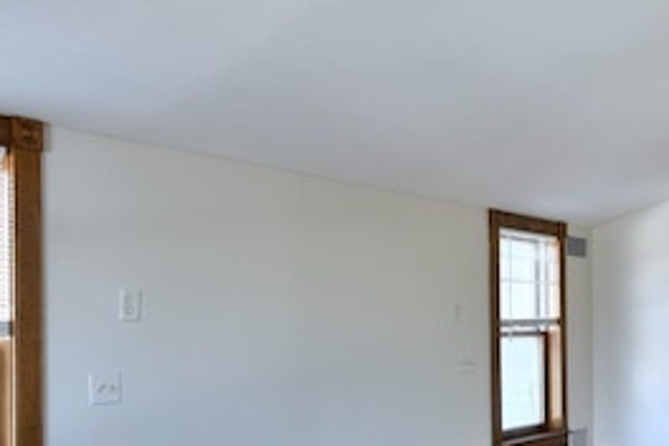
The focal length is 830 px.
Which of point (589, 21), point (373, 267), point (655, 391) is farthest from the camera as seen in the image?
point (655, 391)

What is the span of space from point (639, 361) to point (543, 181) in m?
1.94

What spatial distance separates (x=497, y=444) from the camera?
5.35 m

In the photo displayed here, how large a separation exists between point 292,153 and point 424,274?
1.33 m

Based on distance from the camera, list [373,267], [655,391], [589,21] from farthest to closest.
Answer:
[655,391], [373,267], [589,21]

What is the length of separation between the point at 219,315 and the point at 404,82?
1345 millimetres

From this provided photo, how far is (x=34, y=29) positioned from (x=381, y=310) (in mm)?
2436

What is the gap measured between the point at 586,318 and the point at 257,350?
3.25m

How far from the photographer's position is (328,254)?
4426 millimetres

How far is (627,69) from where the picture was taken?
365 cm

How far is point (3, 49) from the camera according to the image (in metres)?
2.93

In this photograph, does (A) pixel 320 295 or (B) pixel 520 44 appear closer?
(B) pixel 520 44

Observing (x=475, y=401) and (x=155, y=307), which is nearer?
(x=155, y=307)

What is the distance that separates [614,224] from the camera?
631 cm

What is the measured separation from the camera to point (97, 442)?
3.47 m

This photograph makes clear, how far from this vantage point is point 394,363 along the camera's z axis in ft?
15.5

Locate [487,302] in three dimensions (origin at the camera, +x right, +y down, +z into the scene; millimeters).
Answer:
(1024, 529, 5411)

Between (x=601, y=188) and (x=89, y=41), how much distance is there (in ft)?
11.7

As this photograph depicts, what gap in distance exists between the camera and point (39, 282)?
338cm

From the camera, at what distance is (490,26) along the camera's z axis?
10.3 feet

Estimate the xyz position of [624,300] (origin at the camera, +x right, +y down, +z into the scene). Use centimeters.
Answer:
(227, 59, 617)

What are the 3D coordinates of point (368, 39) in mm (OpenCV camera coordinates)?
(144, -659, 3140)

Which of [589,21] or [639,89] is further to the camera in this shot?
[639,89]
